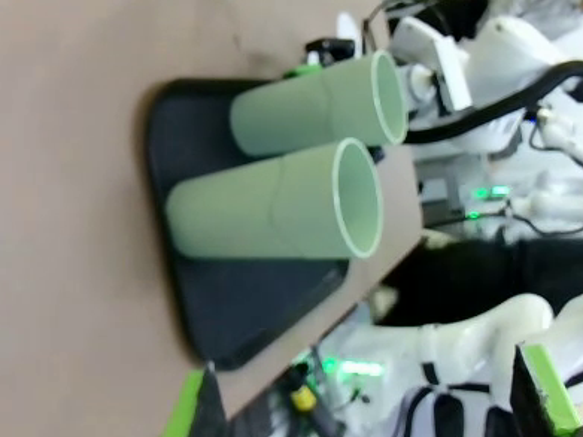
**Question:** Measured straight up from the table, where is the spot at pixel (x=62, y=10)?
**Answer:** 0.0 cm.

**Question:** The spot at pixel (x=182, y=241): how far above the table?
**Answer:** 1.6 cm.

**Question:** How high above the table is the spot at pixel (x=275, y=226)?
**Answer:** 11.0 cm.

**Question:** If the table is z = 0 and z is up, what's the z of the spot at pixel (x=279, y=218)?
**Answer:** 11.5 cm.

